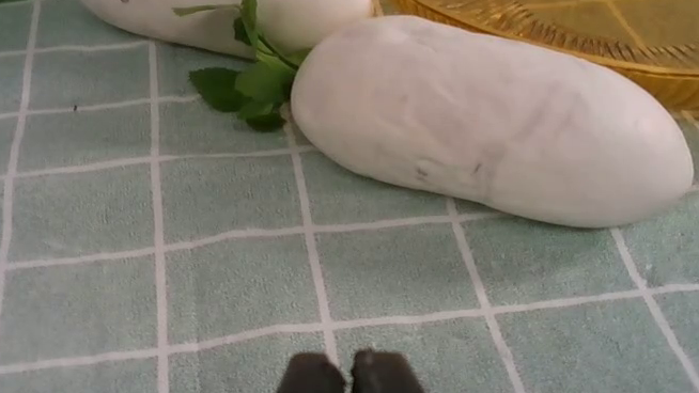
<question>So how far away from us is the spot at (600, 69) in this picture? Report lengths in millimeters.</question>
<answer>~306 mm</answer>
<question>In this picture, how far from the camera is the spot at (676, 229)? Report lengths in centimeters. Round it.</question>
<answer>~31 cm</answer>
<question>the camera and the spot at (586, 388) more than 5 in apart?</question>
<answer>yes</answer>
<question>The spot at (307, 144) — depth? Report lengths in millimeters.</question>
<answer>~343 mm</answer>
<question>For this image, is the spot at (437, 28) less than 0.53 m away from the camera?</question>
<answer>yes</answer>
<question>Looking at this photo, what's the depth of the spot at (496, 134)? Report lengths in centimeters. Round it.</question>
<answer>~29 cm</answer>
